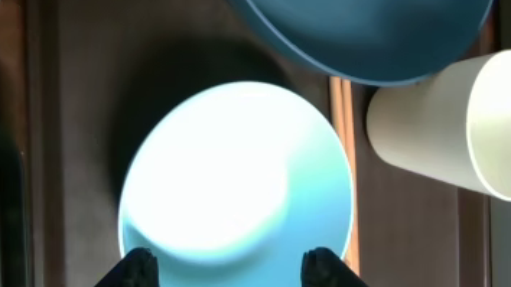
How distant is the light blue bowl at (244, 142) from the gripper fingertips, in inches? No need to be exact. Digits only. 6
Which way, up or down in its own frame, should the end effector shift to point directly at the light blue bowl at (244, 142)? down
